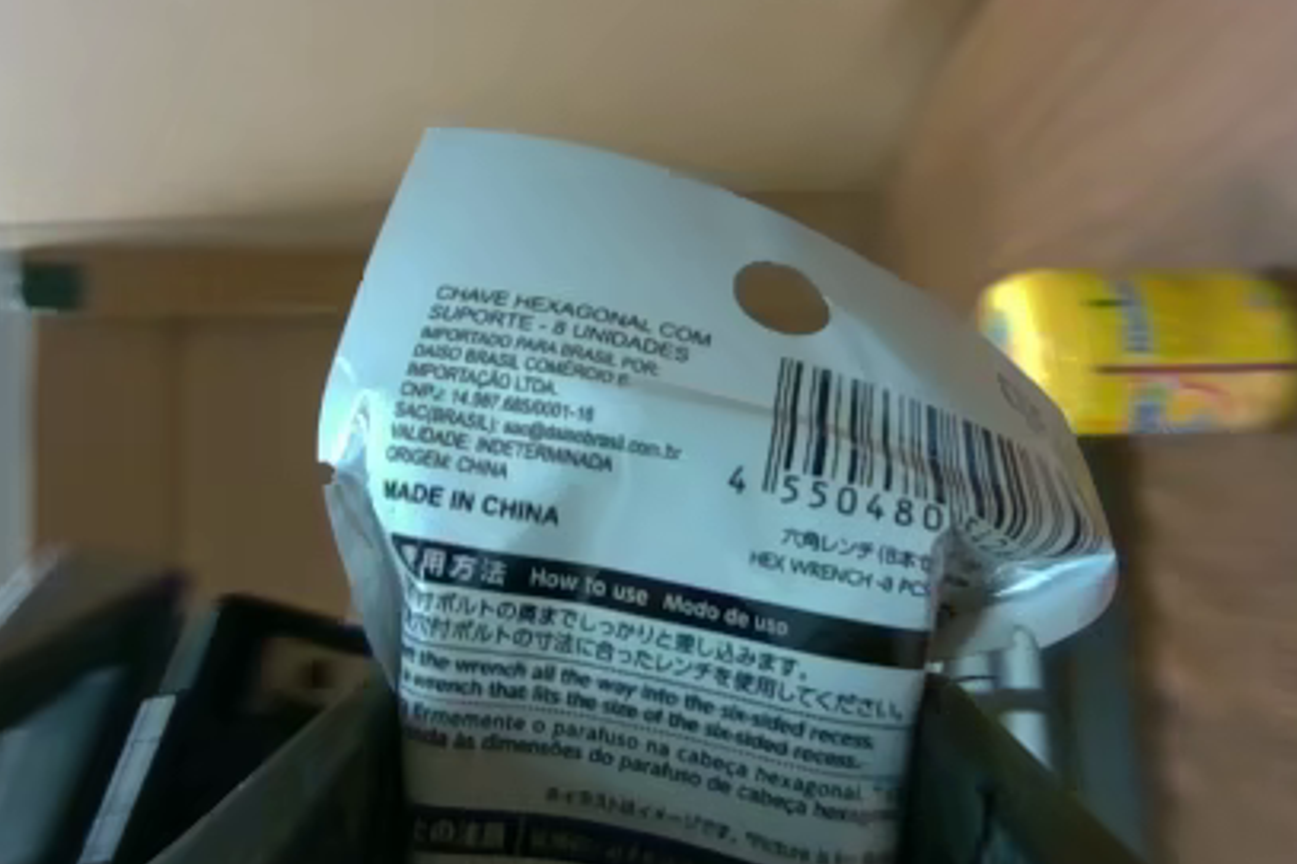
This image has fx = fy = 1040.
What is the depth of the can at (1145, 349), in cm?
33.8
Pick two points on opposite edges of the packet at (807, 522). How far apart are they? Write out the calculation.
Real size: about 6.9 cm
Edges: (333, 522), (1104, 522)
Size in pixels = 1104 - 333 = 771 px
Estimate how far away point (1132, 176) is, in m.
0.45
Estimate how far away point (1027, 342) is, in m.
0.34
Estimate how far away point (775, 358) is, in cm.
9.0
